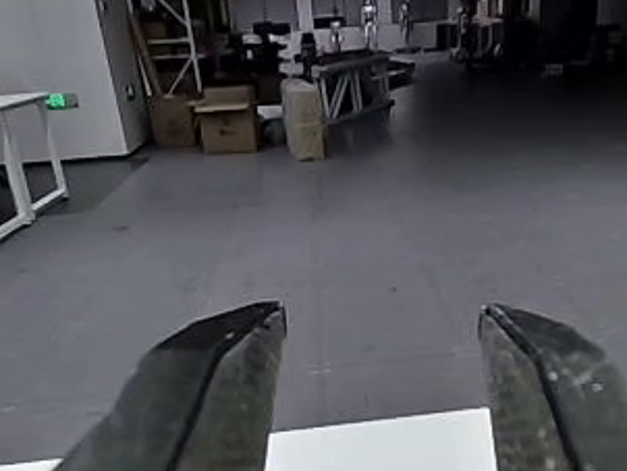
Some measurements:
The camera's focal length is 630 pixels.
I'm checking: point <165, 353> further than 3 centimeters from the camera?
Yep.
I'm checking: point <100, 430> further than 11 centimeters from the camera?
Nope.
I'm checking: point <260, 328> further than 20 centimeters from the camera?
Nope.
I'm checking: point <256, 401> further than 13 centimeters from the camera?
Nope.
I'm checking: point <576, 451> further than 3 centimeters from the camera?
Yep.
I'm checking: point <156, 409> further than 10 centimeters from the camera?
Nope.
